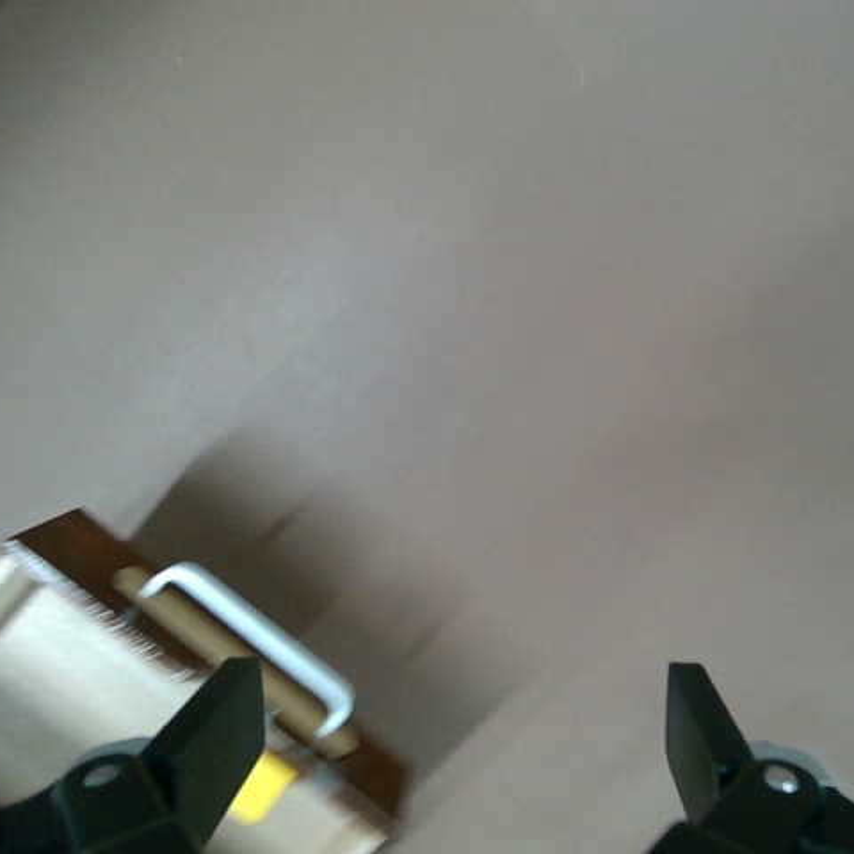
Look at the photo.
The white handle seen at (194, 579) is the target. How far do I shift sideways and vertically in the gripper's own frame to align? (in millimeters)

The sideways and vertical offset from the gripper's axis to the white handle seen at (194, 579) is 215 mm to the left and 83 mm down.

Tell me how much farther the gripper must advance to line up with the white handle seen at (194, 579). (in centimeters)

The white handle seen at (194, 579) is 31.7 cm ahead.

